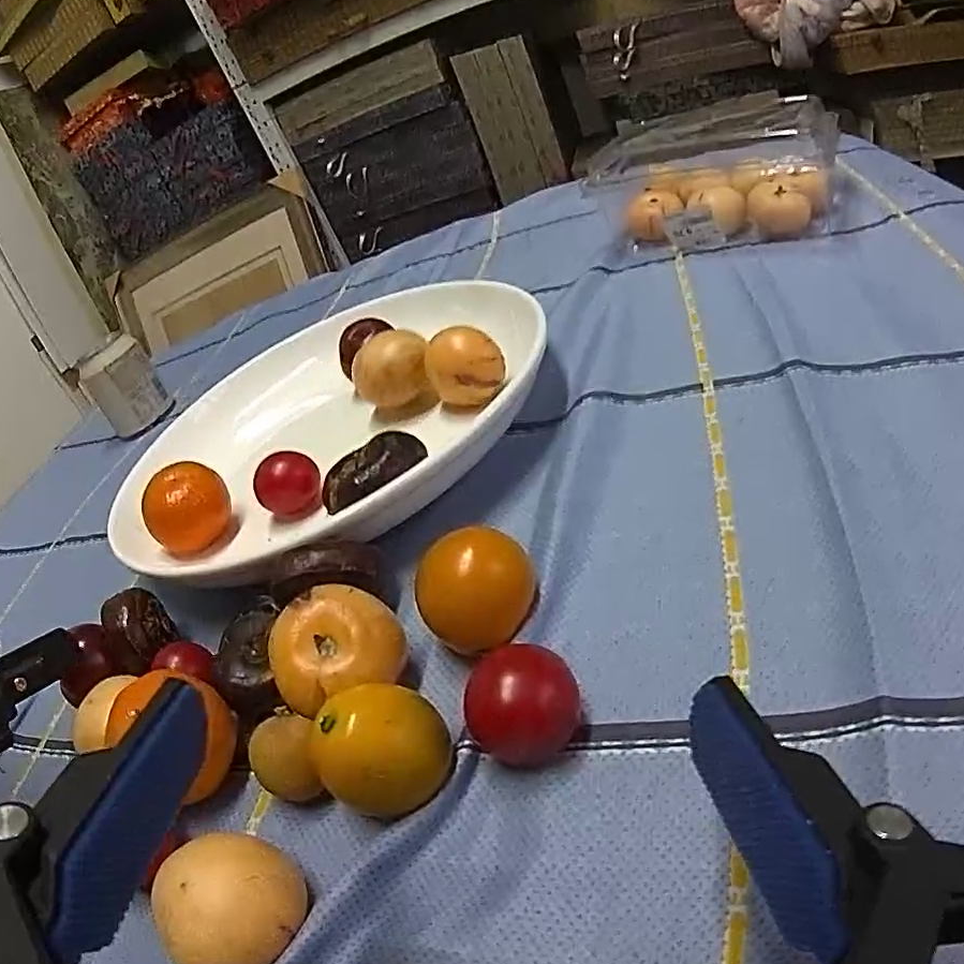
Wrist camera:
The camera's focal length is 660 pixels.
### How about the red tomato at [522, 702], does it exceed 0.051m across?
nope

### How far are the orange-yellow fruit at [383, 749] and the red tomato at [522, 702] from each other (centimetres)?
approximately 3.7cm

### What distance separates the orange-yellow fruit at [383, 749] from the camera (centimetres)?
approximately 16.0cm

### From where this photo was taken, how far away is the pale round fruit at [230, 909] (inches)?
approximately 5.5in

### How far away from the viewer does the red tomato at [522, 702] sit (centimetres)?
approximately 16.0cm

